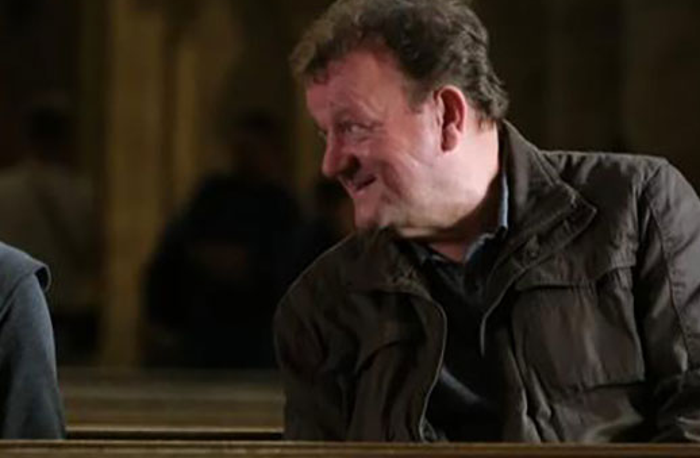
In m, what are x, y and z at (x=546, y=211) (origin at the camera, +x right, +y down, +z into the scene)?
(0.27, -0.02, 5.79)

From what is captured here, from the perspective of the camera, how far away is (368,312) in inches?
228

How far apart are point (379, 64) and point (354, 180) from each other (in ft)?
0.56

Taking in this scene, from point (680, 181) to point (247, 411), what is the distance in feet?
16.9

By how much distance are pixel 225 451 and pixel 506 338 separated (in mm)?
1710

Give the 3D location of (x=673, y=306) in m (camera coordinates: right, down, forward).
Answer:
(0.44, 0.11, 5.74)

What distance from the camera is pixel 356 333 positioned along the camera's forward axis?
585 cm

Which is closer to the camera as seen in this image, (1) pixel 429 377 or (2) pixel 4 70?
(1) pixel 429 377

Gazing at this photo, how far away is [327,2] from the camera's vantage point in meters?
29.6

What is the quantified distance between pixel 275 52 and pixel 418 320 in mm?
26047

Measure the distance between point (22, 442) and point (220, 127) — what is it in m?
26.9

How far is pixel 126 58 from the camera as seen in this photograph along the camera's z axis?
29749 mm

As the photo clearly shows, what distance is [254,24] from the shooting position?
32.0 meters

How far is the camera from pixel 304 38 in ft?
19.1

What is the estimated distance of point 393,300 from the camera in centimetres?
578

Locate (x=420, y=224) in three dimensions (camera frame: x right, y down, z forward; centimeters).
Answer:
(10, -1, 582)

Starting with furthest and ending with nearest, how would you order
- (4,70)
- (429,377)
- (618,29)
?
(4,70), (618,29), (429,377)

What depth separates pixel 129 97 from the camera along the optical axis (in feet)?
97.6

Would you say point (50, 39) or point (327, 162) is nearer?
point (327, 162)

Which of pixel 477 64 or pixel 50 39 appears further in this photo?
pixel 50 39

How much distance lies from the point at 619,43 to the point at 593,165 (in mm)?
13905

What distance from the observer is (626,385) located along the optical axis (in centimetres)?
579

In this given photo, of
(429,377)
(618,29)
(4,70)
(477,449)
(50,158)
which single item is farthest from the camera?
(4,70)
